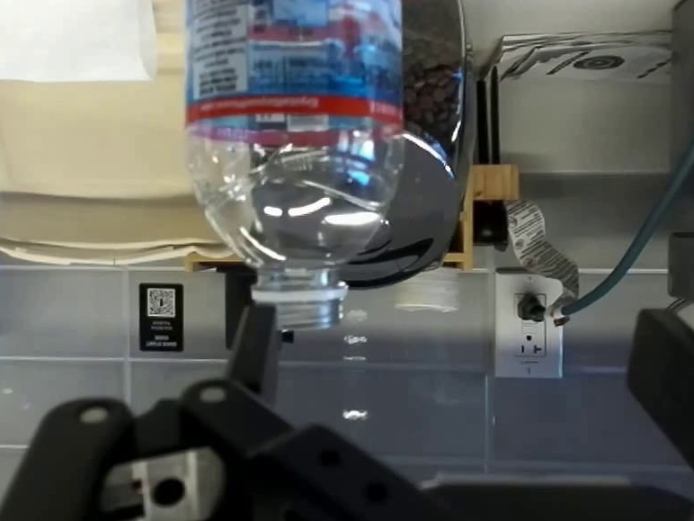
<question>Tell me which of the surface at [520, 403] and the surface at [262, 144] sits nearer to the lens. Return JSON.</question>
<answer>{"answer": "surface at [262, 144]"}</answer>
<question>By what amount is the surface at [280, 65] deeper than the surface at [518, 520] (metres)? Return JSON.</question>
<answer>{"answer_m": 0.071}</answer>
<question>Which is further into the scene, the surface at [235, 95] or the surface at [648, 460]? Return JSON.</question>
<answer>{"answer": "surface at [648, 460]"}</answer>
<question>Compute the depth of the surface at [75, 166] in camera coordinates. (Unit: metres) Return JSON.</question>
<answer>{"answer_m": 0.464}</answer>
<question>Measure how far the surface at [648, 460] and the surface at [235, 95] are from each other. (Unit: metres) Return JSON.</question>
<answer>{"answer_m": 0.676}</answer>
<question>Distance, the surface at [75, 166] to the surface at [280, 65] (metres)? Return JSON.</question>
<answer>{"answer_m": 0.353}</answer>
